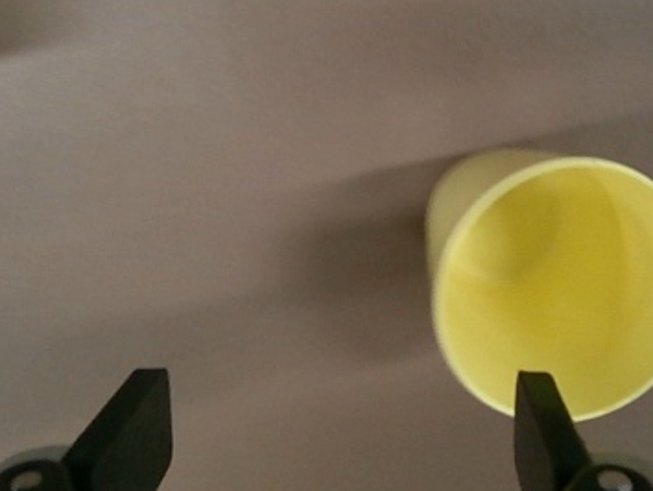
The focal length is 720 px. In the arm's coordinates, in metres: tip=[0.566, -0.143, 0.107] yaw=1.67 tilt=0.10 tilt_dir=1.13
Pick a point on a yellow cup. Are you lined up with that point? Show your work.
Yellow cup: at (561, 255)
Spot straight below the gripper: (335, 279)
Error right in the image ≈ 0.085 m
Error up in the image ≈ 0.008 m
Image right, in the arm's axes = (cos(yaw), sin(yaw)) = (cos(1.67), sin(1.67)) = (-0.099, 0.995)
Image up, in the arm's axes = (-sin(yaw), cos(yaw)) = (-0.995, -0.099)
Move = error right × image right + error up × image up = 0.085 × (-0.099, 0.995) + 0.008 × (-0.995, -0.099) = (-0.016, 0.084) m
Goal = tip + move = (0.566, -0.143) + (-0.016, 0.084) = (0.550, -0.059) m
Length of the move = √((-0.016)² + 0.084²) = 0.086 m
Lined up (within 0.02 m)? 0.086 ≥ 0.02, so no
